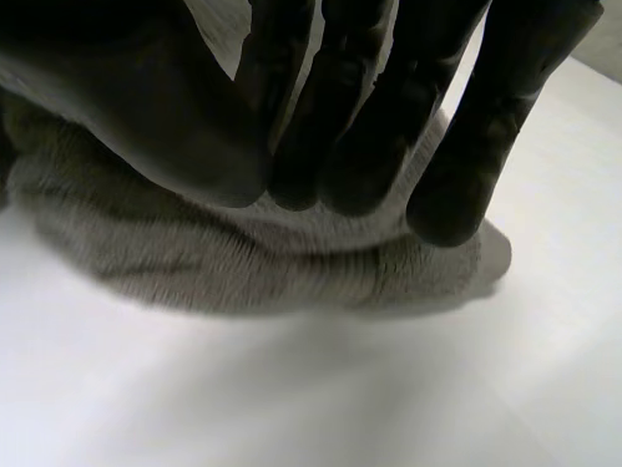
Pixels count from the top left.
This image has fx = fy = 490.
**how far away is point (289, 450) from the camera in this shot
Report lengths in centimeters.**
About 23.6 cm

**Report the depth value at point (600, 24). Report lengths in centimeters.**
About 64.1 cm

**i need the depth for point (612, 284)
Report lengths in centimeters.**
About 36.0 cm

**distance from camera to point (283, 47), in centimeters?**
About 14.3 cm

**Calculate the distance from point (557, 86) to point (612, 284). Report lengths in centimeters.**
About 31.8 cm

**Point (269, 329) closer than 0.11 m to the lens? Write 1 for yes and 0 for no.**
0

